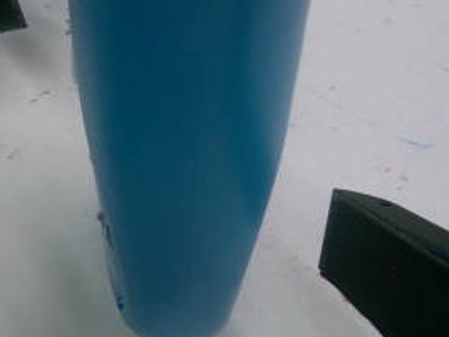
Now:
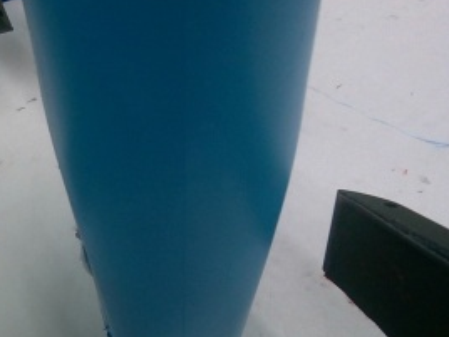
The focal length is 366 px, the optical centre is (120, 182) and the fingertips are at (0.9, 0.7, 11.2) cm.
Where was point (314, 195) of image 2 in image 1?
[304, 188]
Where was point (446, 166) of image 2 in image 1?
[424, 166]
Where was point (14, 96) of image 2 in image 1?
[27, 88]
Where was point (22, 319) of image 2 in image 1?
[35, 297]
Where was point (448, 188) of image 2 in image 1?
[424, 186]
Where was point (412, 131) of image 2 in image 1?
[397, 132]
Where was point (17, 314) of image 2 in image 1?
[31, 292]
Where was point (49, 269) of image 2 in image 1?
[60, 253]
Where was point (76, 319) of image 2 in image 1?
[83, 298]
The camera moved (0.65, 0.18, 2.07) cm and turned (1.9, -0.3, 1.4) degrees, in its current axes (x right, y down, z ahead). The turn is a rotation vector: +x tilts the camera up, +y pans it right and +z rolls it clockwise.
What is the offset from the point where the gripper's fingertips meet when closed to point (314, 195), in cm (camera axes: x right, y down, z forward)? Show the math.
Same point in image 1: (304, 188)
Lens distortion: small
With the camera's turn undone = (304, 188) rotated by (-1.9, 0.3, -1.4) degrees = (307, 196)
Shift in x = 307 - 314 = -7 px, too small to triangulate
Estimated depth ≈ 21.5 cm
Right of the camera = (x - centre x) × depth / focal length = (314 - 120) × 21.5 / 366 = 11.4 cm
Down from the camera = (y - centre y) × depth / focal length = (195 - 182) × 21.5 / 366 = 0.8 cm
Offset = (right, down, depth) - fingertips = (11.4, 0.8, 21.5) - (0.9, 0.7, 11.2) = (10.5, 0.1, 10.3) cm
Between the fingers? no
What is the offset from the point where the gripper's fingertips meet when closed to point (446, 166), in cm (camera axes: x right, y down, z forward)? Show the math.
Same point in image 1: (424, 166)
Lens distortion: small
With the camera's turn undone = (424, 166) rotated by (-1.9, 0.3, -1.4) degrees = (427, 171)
Shift in x = 427 - 446 = -19 px
Pixels from centre = 427 - 120 = 307 px
Depth = (focal length × move right - pixels from centre × move ahead) / shift = (366 × 0.65 - 307 × 2.07) / (-19) = (237.9 - 635.49) / (-19) = -397.59 / (-19) = 20.9 cm
Right of the camera ≈ 18.9 cm
Down from the camera ≈ -0.9 cm
Offset = (right, down, depth) - fingertips = (18.9, -0.9, 20.9) - (0.9, 0.7, 11.2) = (18.0, -1.6, 9.7) cm
Between the fingers? no
